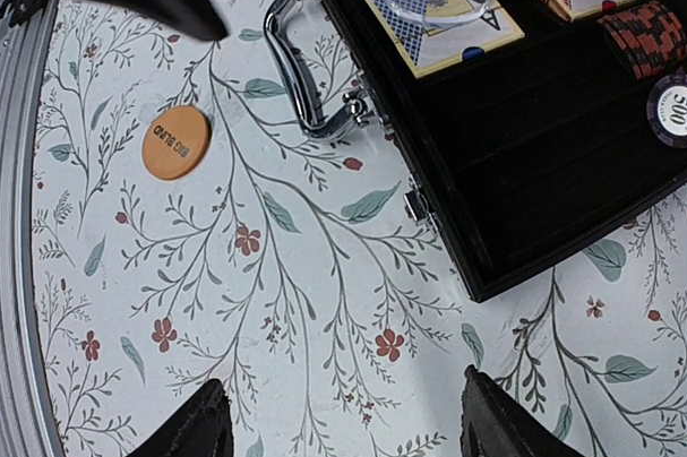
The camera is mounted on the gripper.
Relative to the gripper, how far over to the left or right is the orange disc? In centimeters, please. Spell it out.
left by ten centimetres

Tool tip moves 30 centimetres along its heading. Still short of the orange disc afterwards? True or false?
false

